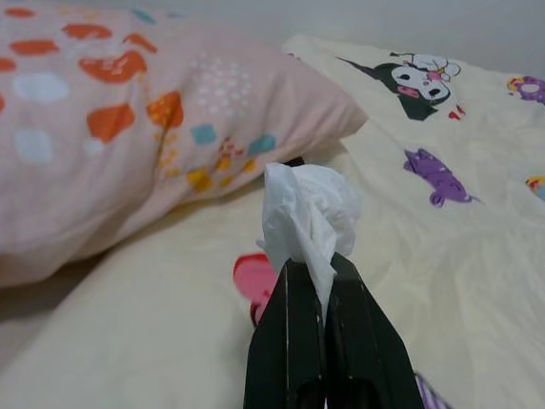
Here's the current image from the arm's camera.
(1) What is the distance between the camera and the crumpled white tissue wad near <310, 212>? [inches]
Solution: 4.1
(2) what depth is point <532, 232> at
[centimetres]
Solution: 42.0
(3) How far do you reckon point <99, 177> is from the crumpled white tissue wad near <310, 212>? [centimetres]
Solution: 17.5
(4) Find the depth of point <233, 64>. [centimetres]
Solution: 33.3
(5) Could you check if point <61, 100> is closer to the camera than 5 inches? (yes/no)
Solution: No.
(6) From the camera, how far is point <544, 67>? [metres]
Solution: 0.822
